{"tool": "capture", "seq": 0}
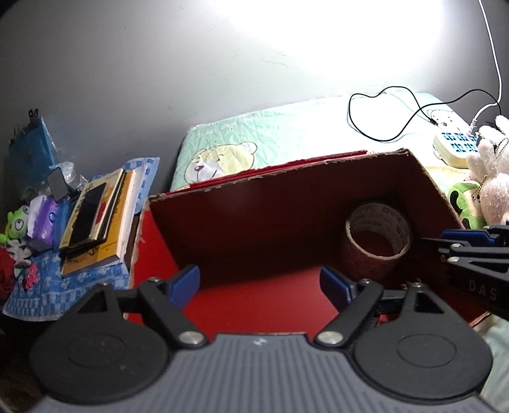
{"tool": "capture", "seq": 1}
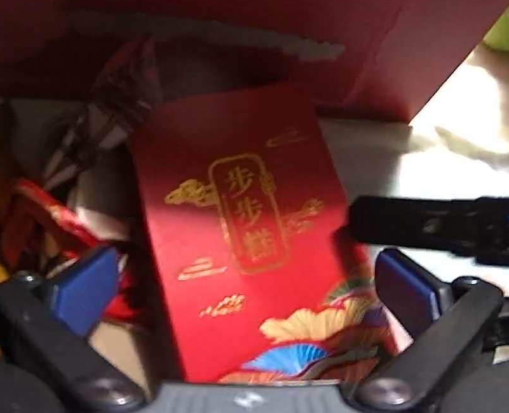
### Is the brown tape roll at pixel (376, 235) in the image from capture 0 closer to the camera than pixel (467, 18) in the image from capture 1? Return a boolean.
false

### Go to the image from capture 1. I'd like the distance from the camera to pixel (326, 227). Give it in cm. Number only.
17.2

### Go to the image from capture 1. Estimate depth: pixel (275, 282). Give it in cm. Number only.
16.1

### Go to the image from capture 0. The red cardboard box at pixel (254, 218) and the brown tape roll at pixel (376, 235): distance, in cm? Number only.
16.7

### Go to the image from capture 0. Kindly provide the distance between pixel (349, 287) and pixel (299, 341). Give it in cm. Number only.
4.8

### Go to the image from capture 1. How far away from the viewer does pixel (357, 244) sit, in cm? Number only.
17.0

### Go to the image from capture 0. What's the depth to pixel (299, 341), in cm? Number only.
5.9

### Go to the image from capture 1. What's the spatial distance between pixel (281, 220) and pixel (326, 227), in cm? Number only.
1.7

